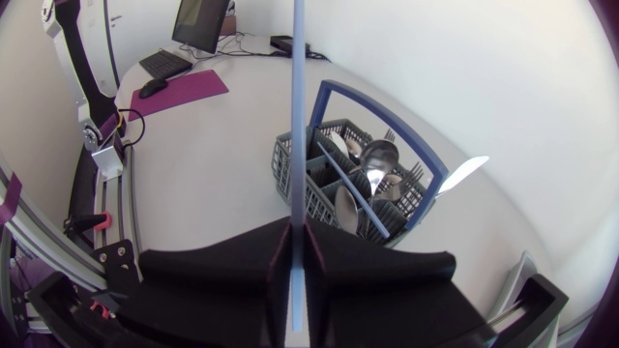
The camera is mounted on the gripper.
the spot at (188, 161) z-depth	43.3 cm
Distance (the spot at (182, 103), the spot at (202, 199))	38.9 cm
the spot at (134, 201) depth from viewpoint	33.1 cm
